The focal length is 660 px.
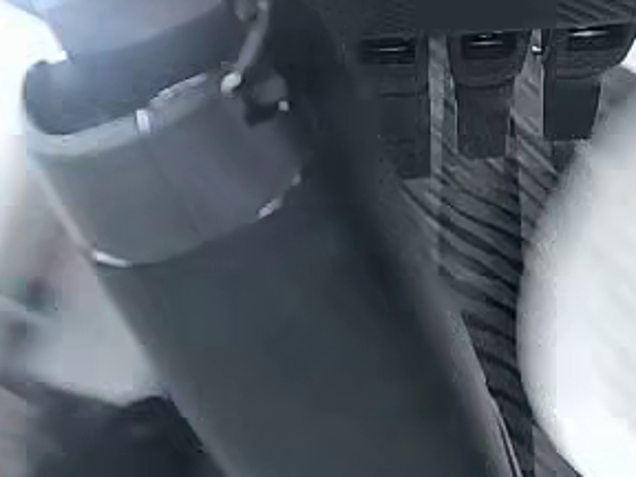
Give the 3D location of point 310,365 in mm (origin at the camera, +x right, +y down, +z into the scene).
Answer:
(-1, 13, 66)

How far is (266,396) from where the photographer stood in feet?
0.220

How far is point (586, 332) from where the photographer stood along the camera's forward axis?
14.68 inches

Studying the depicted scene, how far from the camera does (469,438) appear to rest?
0.076 meters

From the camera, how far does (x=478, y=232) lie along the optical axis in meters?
0.469

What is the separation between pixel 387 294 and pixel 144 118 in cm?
2.8

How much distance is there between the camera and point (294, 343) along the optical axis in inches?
2.54

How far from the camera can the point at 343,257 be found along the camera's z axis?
0.206ft

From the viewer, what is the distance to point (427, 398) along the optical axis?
71mm

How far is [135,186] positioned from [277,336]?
0.062 feet

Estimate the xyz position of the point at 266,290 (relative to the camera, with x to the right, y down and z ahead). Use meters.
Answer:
(-0.005, 0.005, 0.062)

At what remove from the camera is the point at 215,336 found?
0.209ft

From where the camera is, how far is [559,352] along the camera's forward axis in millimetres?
377

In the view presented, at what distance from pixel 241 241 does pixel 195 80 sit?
0.014 m

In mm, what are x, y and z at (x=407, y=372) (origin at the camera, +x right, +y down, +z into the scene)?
(9, 14, 69)

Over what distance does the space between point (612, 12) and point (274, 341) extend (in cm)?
4.6

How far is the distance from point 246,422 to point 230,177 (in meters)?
0.027
